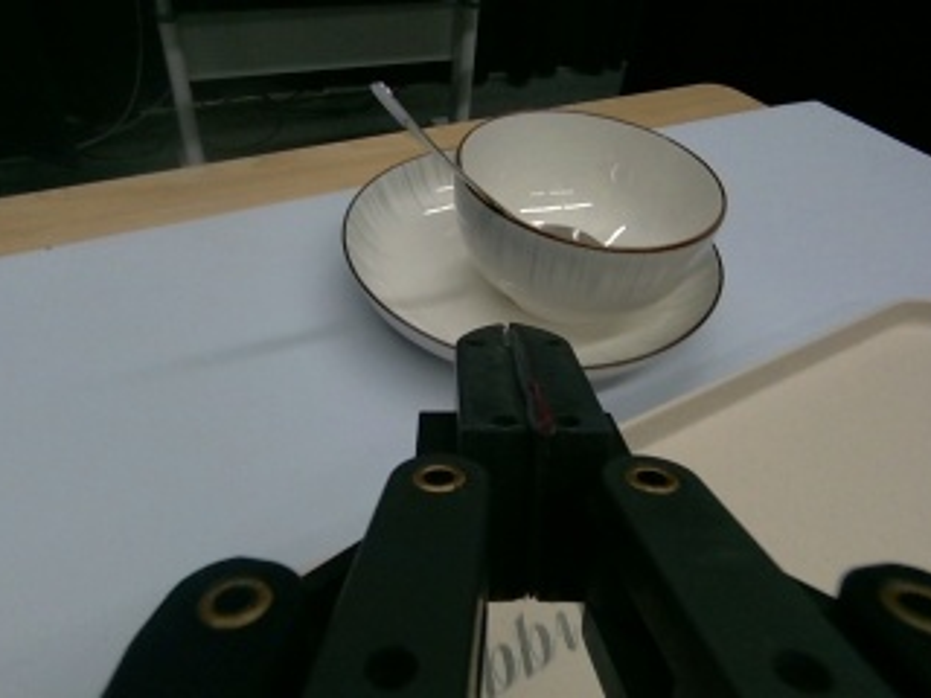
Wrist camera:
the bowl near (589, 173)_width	0.11m.
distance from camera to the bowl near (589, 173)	0.31m.
